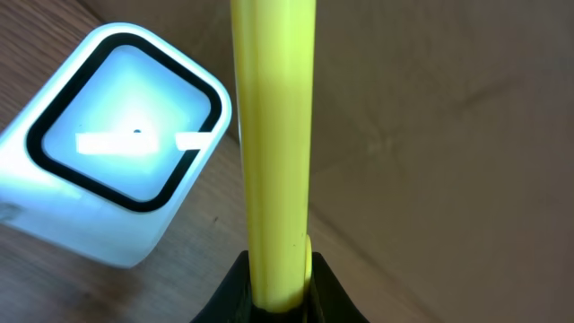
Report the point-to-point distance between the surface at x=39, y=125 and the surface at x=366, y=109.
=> ~0.183 m
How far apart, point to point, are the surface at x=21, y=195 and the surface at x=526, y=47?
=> 0.248 m
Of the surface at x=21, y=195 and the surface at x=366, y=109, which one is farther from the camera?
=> Farther: the surface at x=366, y=109
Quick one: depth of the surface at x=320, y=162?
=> It's about 0.253 m away.
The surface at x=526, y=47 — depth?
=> Roughly 0.135 m.
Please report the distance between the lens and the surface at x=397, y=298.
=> About 0.332 m from the camera.
